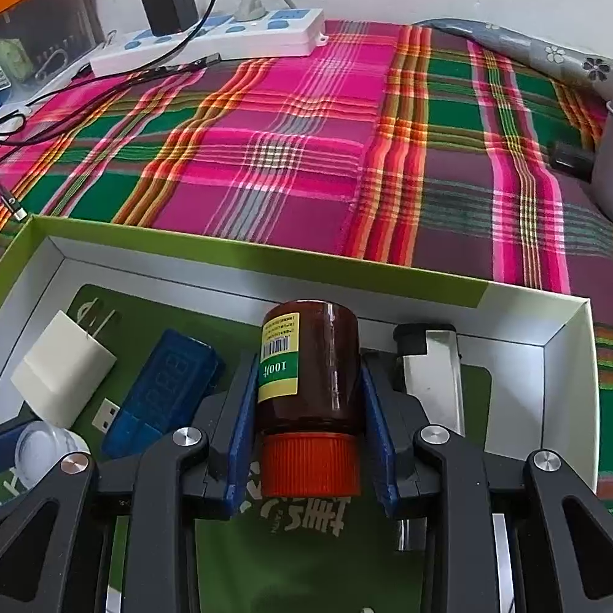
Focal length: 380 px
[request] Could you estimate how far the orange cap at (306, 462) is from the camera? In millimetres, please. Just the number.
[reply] 89
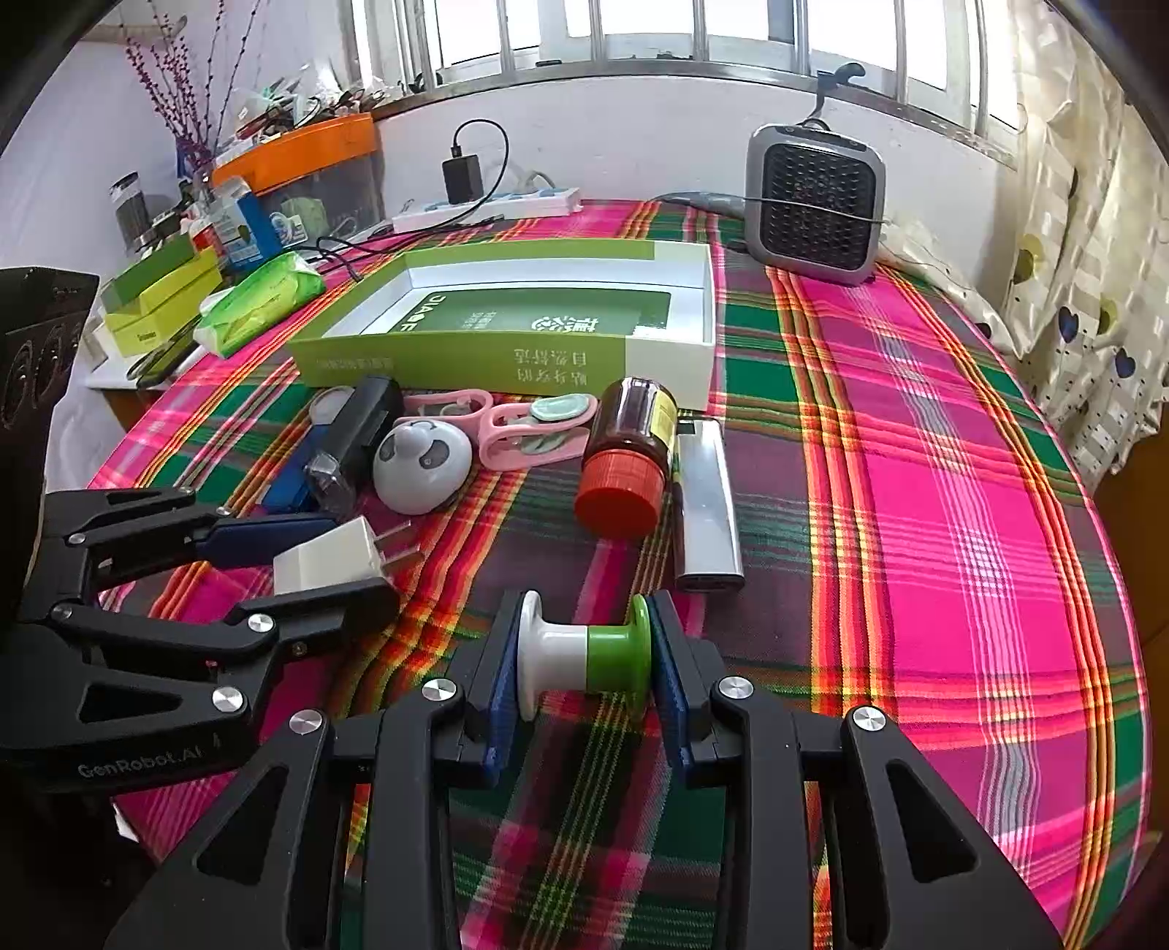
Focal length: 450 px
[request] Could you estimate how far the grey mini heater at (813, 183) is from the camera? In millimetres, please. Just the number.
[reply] 255
